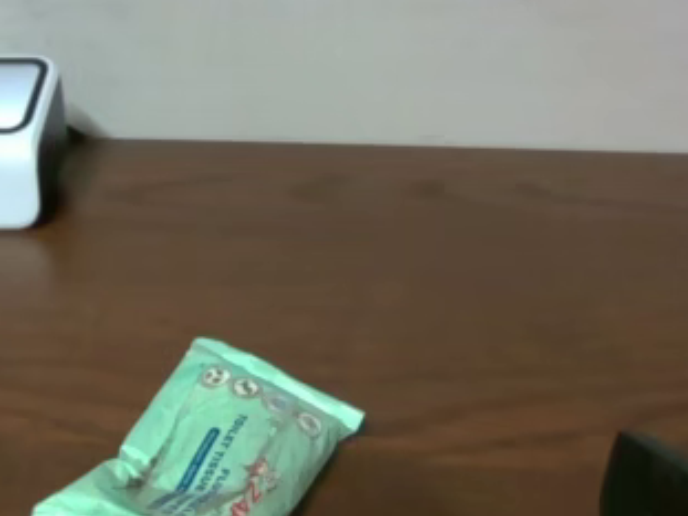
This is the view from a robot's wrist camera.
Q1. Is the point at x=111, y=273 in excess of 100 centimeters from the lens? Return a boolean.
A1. False

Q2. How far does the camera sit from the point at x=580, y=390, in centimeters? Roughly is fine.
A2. 37 centimeters.

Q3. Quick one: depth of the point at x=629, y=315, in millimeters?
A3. 433 millimeters from the camera.

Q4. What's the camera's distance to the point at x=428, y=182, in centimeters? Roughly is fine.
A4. Roughly 56 centimeters from the viewpoint.

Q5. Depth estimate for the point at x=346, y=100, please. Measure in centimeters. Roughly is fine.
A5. Looks like 60 centimeters.

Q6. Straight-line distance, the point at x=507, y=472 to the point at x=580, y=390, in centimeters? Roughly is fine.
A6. Close to 7 centimeters.

